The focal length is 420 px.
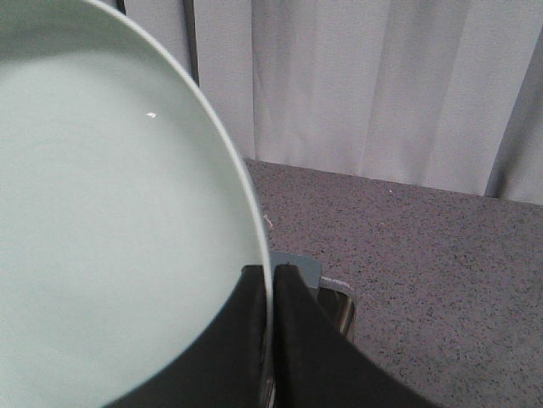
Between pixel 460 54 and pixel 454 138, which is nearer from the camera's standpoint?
pixel 460 54

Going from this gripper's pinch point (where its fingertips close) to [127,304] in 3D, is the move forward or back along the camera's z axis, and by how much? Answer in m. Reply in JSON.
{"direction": "forward", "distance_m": 0.032}

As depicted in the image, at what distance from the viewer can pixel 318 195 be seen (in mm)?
522

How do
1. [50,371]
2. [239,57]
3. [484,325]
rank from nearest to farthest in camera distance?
[50,371] → [484,325] → [239,57]

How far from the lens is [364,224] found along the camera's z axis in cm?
48.3

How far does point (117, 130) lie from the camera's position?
0.146 m

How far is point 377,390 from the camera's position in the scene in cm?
6.2

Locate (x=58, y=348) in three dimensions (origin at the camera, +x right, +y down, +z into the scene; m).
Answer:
(-0.082, 0.061, 0.163)

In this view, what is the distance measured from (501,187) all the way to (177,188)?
49.8cm

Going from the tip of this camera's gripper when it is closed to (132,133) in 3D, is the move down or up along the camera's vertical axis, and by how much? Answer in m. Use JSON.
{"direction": "up", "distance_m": 0.049}

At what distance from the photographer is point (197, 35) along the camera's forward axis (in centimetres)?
47.0

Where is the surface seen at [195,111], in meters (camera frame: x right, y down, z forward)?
(-0.024, -0.024, 0.131)

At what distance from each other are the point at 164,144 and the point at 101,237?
1.71 inches

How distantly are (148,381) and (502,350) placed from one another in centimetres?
38.7

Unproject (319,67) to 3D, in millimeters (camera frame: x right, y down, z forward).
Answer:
(54, -139, 478)

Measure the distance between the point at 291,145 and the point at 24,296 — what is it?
1.377 ft

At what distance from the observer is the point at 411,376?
0.345 metres

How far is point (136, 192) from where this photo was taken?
0.482 feet

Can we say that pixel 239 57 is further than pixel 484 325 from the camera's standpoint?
Yes

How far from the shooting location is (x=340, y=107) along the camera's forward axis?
0.499 metres

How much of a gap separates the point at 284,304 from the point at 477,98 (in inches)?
17.35

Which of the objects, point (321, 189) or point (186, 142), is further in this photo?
point (321, 189)

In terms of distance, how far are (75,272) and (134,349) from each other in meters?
0.036

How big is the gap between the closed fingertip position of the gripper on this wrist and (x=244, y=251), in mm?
20

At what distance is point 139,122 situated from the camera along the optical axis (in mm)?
143

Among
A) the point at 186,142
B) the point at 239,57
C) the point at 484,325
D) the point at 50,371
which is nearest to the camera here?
the point at 186,142

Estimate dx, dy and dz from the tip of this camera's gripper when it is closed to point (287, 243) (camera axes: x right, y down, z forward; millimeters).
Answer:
(17, 29, 337)
